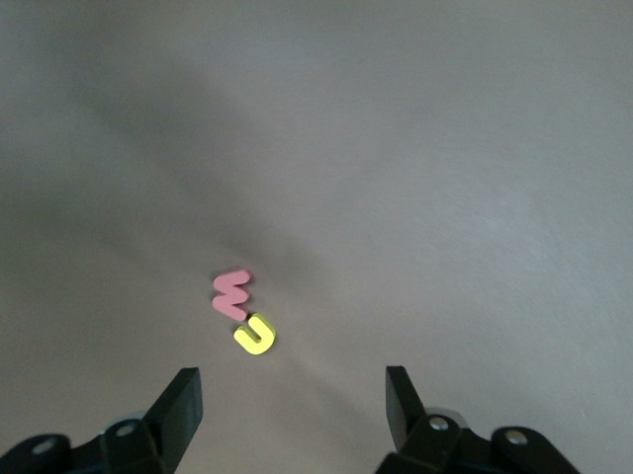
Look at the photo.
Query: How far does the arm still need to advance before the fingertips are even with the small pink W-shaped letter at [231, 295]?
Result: ~10.2cm
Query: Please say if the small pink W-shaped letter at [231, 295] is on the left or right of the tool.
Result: left
